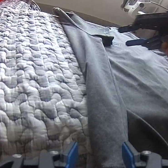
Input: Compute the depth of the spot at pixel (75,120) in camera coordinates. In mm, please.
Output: That's 207 mm.
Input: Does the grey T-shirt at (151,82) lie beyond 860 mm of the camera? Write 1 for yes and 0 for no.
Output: 0
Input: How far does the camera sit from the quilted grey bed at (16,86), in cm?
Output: I'd estimate 21.2 cm.
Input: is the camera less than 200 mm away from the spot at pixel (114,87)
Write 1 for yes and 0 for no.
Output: 0
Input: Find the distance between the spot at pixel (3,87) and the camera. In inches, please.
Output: Approximately 8.0 in.
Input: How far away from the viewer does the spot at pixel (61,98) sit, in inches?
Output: I'd say 8.8 in.
